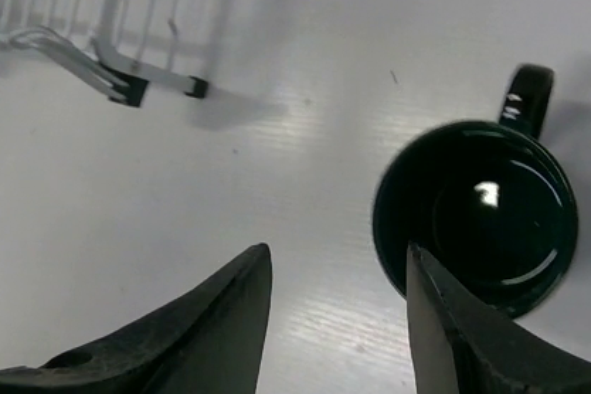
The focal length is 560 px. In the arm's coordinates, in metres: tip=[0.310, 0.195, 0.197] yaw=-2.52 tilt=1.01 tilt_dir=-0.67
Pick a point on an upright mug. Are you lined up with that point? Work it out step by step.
Upright mug: pixel (475, 216)
Going straight down, the gripper lands at: (480, 247)
Gap right in the image ≈ -0.002 m
Gap up in the image ≈ 0.018 m
Image right, in the arm's axes = (cos(yaw), sin(yaw)) = (cos(-2.52), sin(-2.52)) = (-0.813, -0.582)
Image up, in the arm's axes = (-sin(yaw), cos(yaw)) = (0.582, -0.813)
Move = gap right × image right + gap up × image up = -0.002 × (-0.813, -0.582) + 0.018 × (0.582, -0.813) = (0.012, -0.013) m
Goal = tip + move = (0.310, 0.195) + (0.012, -0.013) = (0.322, 0.182) m
Distance to move = √(0.012² + (-0.013)²) = 0.018 m
Lined up (within 0.02 m)? 0.018 < 0.02, so yes
